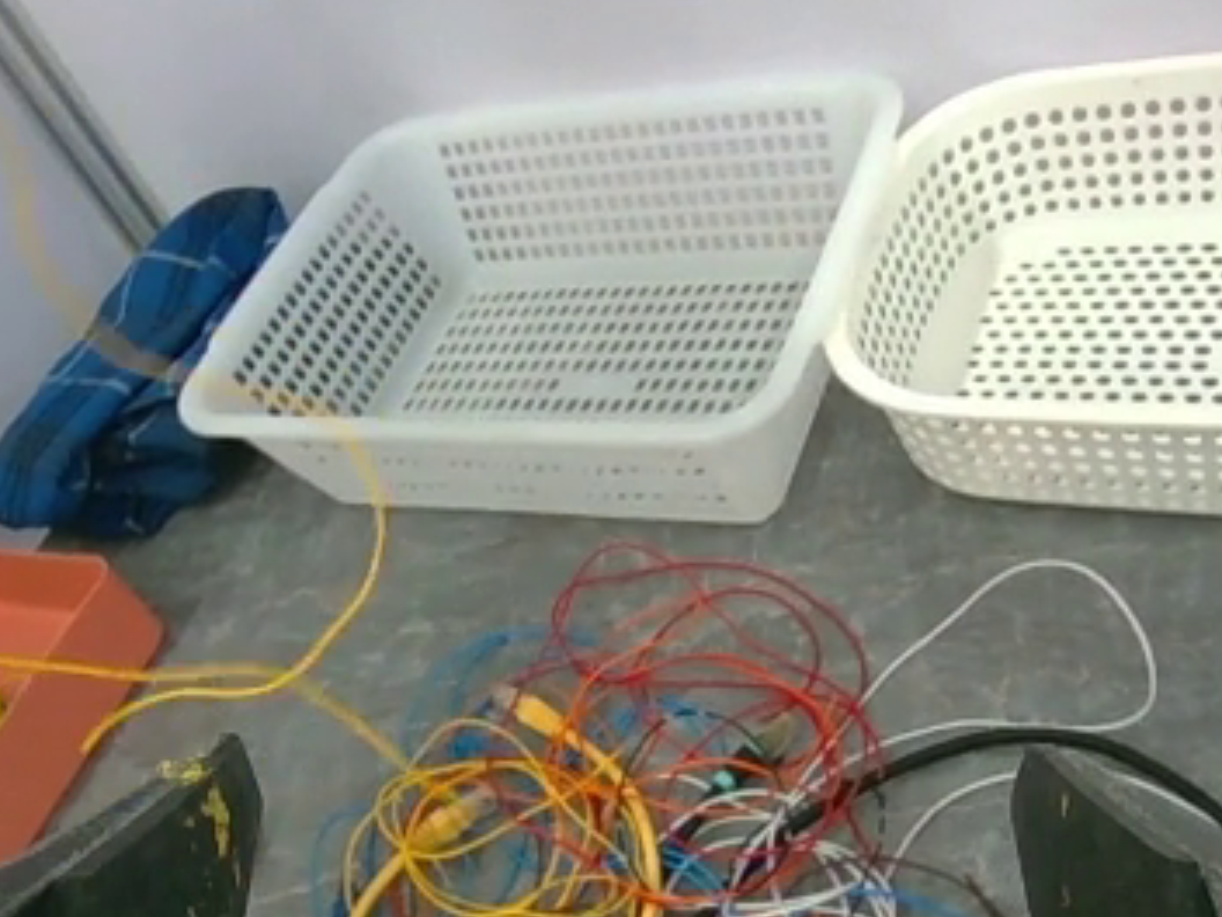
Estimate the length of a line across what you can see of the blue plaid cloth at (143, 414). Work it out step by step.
Physical span ≈ 23.3 cm
Edge pixels: (58, 529), (286, 223)
Span in pixels = √((286 - 58)² + (529 - 223)²) = 382 px
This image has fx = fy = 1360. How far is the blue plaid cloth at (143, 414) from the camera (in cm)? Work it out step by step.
Distance = focal length × physical span / span in pixels = 1360 × 23.3 / 382 = 83.0 cm
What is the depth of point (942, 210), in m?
0.69
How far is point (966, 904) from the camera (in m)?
0.51
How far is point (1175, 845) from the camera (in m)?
0.11
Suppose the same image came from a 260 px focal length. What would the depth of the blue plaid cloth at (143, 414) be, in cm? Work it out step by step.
Distance = focal length × physical span / span in pixels = 260 × 23.3 / 382 = 15.9 cm
